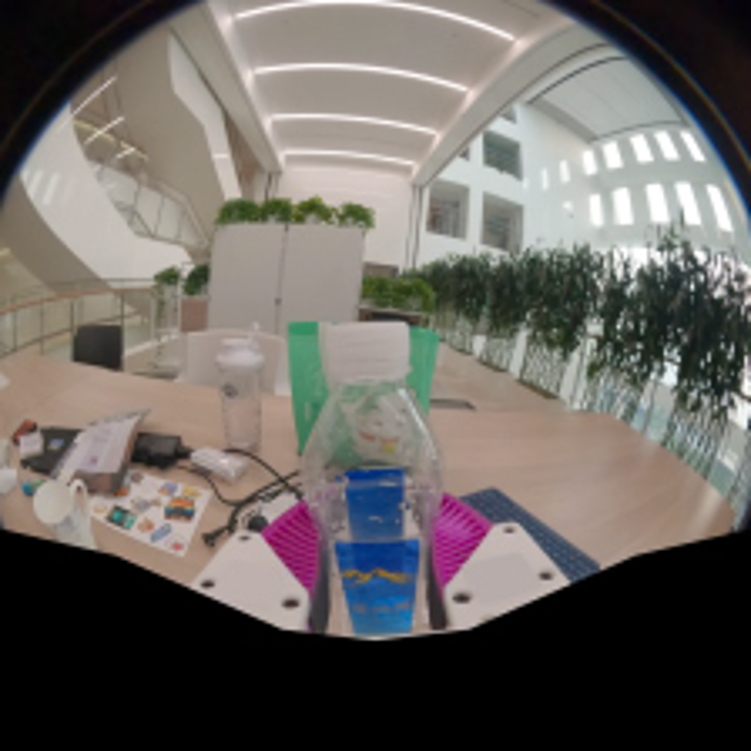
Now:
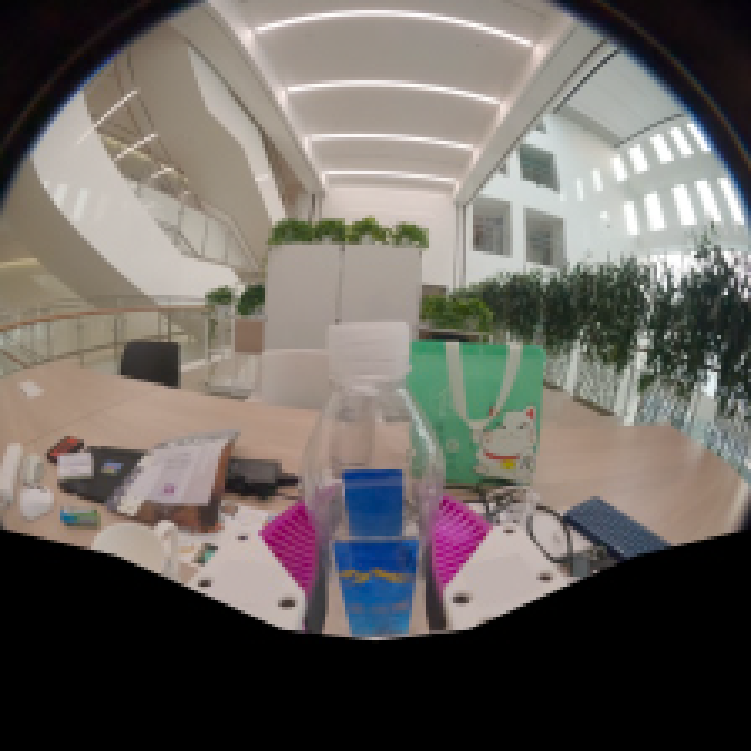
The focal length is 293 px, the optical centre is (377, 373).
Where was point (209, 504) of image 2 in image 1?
[119, 472]
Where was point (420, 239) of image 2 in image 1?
[365, 219]
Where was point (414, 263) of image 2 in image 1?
[356, 242]
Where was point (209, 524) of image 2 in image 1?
[117, 489]
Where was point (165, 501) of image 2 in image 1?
[90, 470]
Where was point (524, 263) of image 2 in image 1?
[475, 246]
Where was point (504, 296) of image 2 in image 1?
[452, 278]
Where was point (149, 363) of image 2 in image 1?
[97, 347]
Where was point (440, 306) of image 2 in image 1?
[381, 286]
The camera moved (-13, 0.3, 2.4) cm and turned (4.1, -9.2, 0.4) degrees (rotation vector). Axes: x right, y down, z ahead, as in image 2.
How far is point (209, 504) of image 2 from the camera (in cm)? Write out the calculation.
Match in image 1: (119, 472)
Lens distortion: too large to triangulate
Estimated depth ≈ 32.9 cm
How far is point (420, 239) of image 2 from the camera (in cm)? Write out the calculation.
Match in image 1: (365, 219)
Lens distortion: too large to triangulate
Estimated depth ≈ 265.8 cm
